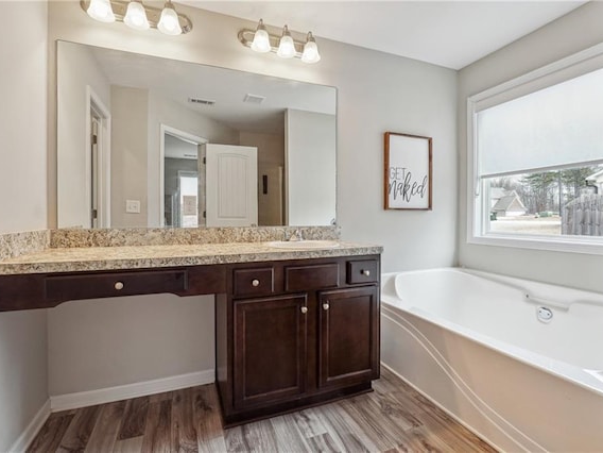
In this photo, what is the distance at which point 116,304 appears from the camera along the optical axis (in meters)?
1.80

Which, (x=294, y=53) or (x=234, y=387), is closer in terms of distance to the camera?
(x=234, y=387)

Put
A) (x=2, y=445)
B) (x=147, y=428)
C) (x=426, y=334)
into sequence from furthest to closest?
(x=426, y=334) → (x=147, y=428) → (x=2, y=445)

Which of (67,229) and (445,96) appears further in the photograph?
(445,96)

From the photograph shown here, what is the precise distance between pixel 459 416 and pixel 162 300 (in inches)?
69.6

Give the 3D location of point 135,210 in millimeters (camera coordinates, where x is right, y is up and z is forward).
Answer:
(-976, 97, 1818)

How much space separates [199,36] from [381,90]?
1.40 metres

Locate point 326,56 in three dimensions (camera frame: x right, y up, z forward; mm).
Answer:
(180, 1235, 2303)

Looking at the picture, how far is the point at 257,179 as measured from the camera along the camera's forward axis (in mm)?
2119

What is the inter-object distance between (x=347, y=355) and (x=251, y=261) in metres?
0.80

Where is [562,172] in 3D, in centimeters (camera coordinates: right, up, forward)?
(179, 37, 222)

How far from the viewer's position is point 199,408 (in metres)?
1.74

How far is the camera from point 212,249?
172 centimetres

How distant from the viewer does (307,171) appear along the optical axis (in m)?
2.26

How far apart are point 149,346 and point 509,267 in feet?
8.71

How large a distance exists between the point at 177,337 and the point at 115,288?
0.75m

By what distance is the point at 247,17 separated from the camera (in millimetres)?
2050

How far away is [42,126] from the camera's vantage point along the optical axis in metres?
1.58

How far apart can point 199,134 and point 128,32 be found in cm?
67

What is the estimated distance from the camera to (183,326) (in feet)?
6.39

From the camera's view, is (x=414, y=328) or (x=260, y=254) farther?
(x=414, y=328)

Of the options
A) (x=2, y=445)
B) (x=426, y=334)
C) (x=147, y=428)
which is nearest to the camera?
(x=2, y=445)

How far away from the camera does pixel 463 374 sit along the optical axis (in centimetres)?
165
